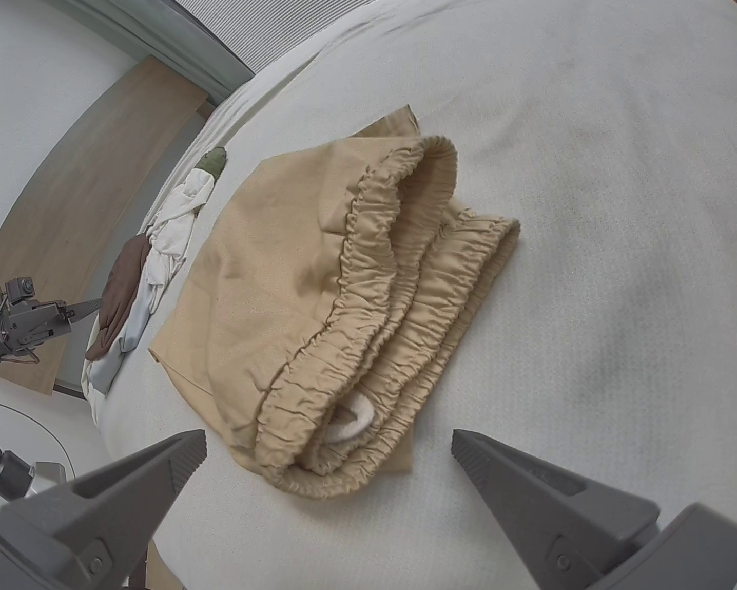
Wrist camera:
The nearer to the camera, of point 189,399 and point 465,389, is point 465,389.
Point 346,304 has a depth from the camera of 11.5 centimeters.
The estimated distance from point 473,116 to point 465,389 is 18.2 centimeters.
